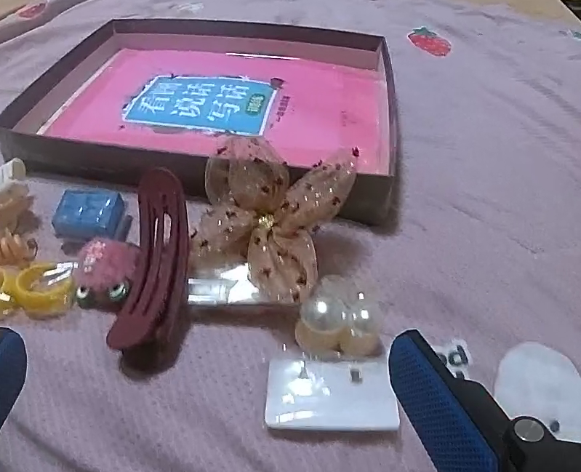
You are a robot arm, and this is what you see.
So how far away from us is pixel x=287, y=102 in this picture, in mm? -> 379 mm
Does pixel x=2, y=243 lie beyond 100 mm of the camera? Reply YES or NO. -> YES
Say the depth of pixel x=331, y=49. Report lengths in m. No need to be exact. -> 0.43 m
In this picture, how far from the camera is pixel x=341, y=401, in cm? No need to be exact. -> 20 cm
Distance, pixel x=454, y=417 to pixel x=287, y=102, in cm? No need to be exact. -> 33 cm
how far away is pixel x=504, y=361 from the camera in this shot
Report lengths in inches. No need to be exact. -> 9 in
